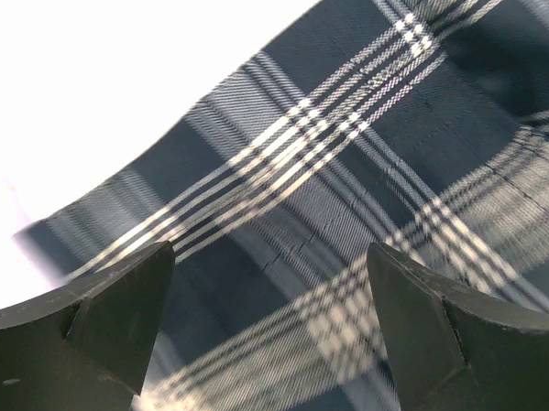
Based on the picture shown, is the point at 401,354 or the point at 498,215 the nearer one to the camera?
the point at 401,354

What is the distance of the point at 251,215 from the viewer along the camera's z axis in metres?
0.156

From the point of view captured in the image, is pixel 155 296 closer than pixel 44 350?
No

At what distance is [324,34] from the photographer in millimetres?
136

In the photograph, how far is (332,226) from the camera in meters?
0.153

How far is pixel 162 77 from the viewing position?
0.762 feet

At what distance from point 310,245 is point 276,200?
0.081 ft

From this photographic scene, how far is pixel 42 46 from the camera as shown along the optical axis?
0.238m

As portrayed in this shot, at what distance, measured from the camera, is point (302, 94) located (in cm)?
13.8

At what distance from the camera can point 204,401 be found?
0.570 ft

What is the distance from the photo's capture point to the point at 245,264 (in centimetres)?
16.3

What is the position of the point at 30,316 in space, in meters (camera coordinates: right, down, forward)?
(-0.050, 0.023, 0.074)

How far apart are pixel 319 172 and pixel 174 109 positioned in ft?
0.417

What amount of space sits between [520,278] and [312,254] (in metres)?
0.079

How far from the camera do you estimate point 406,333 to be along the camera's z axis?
10.2 cm

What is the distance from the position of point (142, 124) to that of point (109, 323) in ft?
0.576

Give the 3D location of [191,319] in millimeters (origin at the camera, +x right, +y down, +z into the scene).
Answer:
(-40, 55, 172)

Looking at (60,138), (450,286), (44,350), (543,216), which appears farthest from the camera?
(60,138)

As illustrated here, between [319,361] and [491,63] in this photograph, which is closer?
[491,63]

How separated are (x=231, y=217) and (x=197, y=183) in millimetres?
21

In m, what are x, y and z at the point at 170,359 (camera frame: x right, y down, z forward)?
(-0.051, 0.076, 0.176)

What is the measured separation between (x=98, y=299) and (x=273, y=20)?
16.9 cm

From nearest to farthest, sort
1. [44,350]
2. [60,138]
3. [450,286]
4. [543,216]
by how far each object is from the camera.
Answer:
[44,350] < [450,286] < [543,216] < [60,138]
